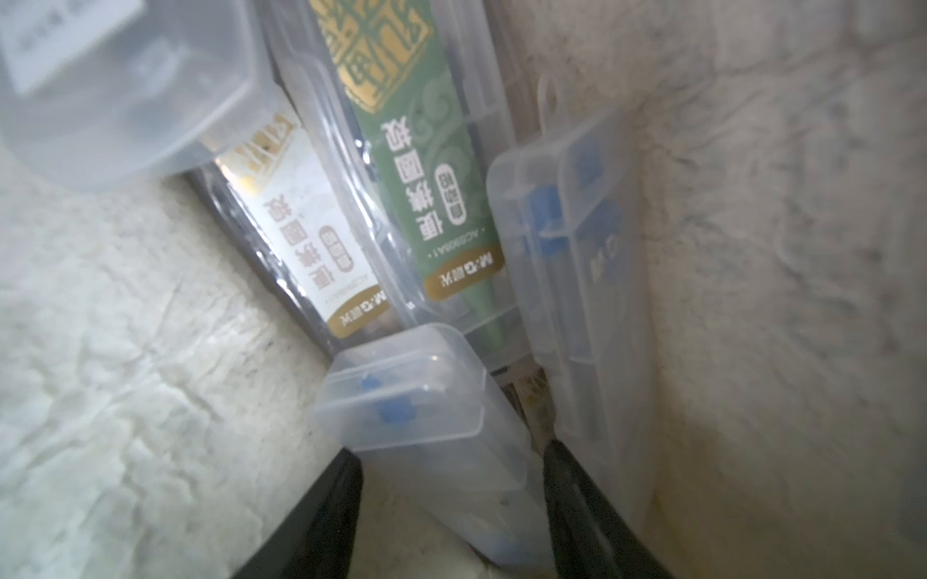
(1) where's the bag located at x=125, y=325 from the tool tip, lateral vertical and depth
Roughly is fine.
Solution: Roughly 3 in left, 2 in up and 0 in back.
